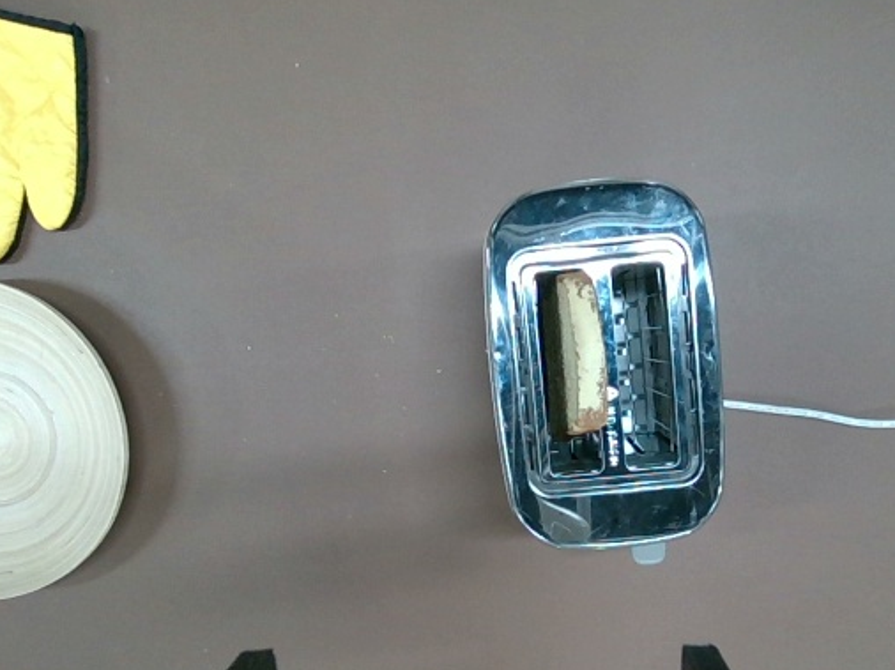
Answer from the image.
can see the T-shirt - No.
